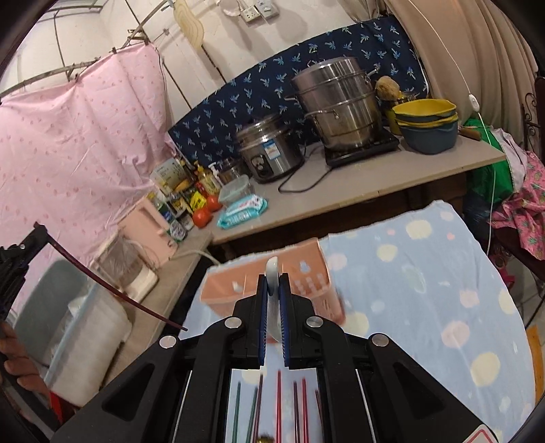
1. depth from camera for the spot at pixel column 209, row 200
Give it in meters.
Maybe 0.941 m.
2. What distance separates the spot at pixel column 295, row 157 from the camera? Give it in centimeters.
That's 86.7 cm.
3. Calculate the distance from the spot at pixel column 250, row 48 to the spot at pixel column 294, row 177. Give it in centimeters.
Just about 78.9 cm.
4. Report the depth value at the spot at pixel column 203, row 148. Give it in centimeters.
117.2 cm, roughly.
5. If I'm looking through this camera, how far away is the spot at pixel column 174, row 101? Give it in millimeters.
1064 mm from the camera.
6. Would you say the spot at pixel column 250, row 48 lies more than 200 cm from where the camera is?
no
